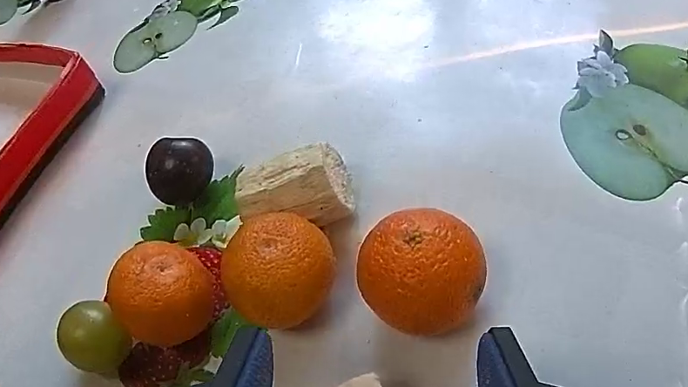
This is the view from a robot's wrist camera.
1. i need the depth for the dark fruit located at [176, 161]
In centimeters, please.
About 19.4 centimeters
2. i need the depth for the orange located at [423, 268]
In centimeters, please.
About 14.0 centimeters
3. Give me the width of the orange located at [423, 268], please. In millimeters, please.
About 36 millimeters
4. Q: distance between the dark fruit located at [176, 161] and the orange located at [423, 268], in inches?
About 4.3 inches
